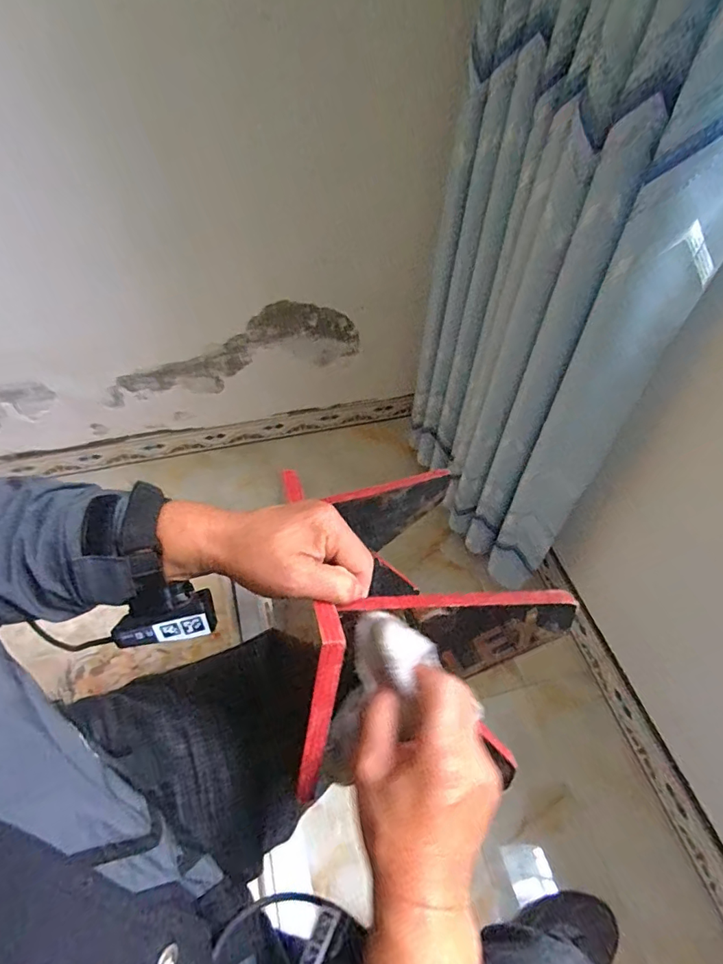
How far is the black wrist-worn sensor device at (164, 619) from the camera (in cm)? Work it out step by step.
Opposite edges: (111, 632), (217, 619)
Actual size: about 8.0 cm
Size in pixels = sqrt((217 - 111)^2 + (632 - 619)^2) = 107 px
Focal length: about 480 px
Distance from the camera = focal length * actual size / size in pixels = 480 * 8.0 / 107 = 35.9 cm
